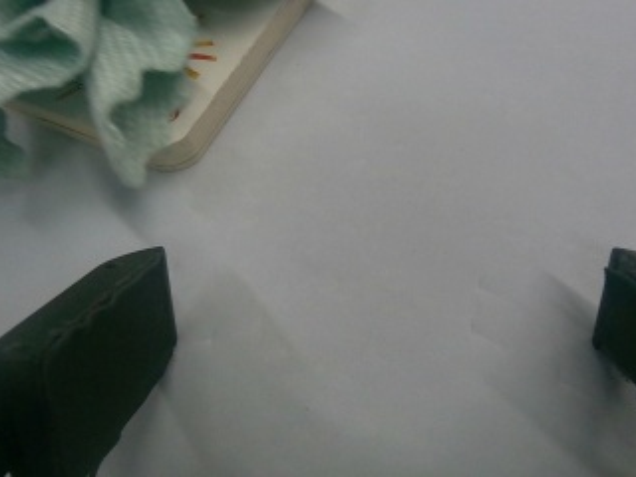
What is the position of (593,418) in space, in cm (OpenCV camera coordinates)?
(5.8, 3.8, 8.6)

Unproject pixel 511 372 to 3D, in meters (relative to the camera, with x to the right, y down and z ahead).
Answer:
(0.042, 0.029, 0.091)

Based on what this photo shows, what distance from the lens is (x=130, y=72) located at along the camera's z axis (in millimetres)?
100

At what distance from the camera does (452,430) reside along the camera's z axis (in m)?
0.087

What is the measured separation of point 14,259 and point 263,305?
0.207 feet

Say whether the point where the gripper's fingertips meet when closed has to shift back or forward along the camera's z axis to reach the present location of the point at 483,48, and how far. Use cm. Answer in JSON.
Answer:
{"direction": "forward", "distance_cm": 2.4}

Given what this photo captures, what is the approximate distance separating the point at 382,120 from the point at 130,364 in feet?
0.296

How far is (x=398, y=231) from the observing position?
108 mm

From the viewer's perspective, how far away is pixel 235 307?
0.333 ft

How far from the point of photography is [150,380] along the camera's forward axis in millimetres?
78

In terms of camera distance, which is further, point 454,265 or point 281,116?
point 281,116

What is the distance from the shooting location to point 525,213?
0.355 feet

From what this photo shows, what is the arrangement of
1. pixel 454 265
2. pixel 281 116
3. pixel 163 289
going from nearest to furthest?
pixel 163 289, pixel 454 265, pixel 281 116

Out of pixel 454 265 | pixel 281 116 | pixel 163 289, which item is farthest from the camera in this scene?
pixel 281 116

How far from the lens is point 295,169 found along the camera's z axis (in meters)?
0.118

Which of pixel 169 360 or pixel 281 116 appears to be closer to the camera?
pixel 169 360

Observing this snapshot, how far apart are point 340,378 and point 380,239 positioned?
1.37 inches

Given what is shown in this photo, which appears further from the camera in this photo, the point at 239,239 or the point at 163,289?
the point at 239,239

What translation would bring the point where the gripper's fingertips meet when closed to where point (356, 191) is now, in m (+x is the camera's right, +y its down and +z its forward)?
(-0.006, -0.019, 0.002)

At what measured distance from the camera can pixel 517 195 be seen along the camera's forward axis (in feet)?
0.363

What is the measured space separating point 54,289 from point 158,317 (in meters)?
0.043

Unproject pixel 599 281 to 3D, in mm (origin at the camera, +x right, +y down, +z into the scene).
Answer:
(68, 10, 99)

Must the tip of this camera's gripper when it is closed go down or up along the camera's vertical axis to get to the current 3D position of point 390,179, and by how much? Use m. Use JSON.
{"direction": "up", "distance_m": 0.022}

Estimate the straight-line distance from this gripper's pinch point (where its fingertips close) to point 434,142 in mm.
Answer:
38

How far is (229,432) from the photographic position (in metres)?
0.089

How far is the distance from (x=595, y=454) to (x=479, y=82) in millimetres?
102

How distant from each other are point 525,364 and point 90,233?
0.109 m
